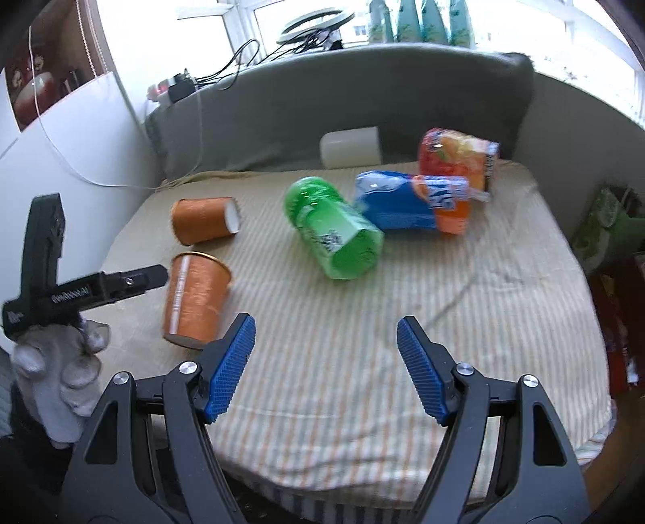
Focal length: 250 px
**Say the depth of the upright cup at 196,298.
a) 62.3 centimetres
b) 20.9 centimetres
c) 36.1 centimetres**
b

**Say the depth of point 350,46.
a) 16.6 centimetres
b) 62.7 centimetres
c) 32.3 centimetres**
c

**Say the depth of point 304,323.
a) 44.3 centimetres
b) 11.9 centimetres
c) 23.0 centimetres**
c

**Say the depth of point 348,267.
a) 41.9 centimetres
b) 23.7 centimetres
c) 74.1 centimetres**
b

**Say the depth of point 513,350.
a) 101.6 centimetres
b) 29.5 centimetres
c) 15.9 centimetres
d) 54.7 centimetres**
c

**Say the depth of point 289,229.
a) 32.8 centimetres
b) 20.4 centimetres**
a

